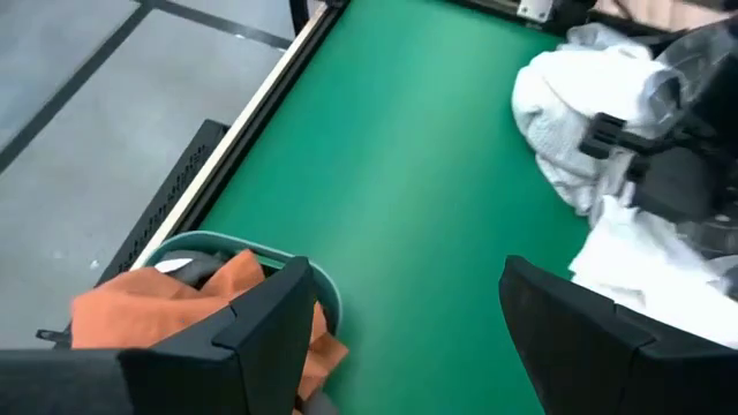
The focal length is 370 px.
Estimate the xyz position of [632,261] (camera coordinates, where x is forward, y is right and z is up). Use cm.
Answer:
(46.1, 32.4, -6.3)

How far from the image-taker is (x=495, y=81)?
592 mm

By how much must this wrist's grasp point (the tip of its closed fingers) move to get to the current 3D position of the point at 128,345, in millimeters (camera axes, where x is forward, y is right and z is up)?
(152, -183, -76)

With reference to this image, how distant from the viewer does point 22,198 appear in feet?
4.66

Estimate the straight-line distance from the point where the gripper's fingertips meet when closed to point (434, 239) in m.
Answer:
0.38

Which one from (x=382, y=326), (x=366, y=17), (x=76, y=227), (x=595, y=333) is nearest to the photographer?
(x=595, y=333)

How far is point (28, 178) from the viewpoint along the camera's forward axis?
1.45 m

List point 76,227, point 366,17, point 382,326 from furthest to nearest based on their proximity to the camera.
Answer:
point 76,227 → point 366,17 → point 382,326

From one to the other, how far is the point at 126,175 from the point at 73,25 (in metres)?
0.90

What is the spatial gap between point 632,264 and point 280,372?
1.687 feet

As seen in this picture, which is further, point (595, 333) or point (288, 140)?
point (288, 140)

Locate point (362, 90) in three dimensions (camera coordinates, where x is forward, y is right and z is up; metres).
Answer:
(0.576, -0.015, 0.186)

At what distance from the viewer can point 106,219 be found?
139.8cm

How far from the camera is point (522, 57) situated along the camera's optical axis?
614 mm

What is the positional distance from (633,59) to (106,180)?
1.70m

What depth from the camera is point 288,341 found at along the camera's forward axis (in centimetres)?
8.0

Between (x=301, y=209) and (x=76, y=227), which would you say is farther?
(x=76, y=227)

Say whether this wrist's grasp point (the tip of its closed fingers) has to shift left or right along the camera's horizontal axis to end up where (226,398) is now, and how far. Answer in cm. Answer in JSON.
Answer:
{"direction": "left", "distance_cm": 3.1}

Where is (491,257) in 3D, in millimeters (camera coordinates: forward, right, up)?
(475, 152, -60)

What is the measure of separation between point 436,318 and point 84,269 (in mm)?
1426

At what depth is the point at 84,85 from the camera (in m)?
1.61

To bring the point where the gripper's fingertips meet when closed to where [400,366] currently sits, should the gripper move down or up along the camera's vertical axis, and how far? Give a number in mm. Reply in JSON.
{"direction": "down", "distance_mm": 157}

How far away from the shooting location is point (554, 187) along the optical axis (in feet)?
1.69

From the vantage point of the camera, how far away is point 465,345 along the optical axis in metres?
0.43

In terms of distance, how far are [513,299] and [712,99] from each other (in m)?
0.35

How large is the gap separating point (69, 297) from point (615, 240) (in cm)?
161.9

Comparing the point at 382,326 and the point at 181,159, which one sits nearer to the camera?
the point at 382,326
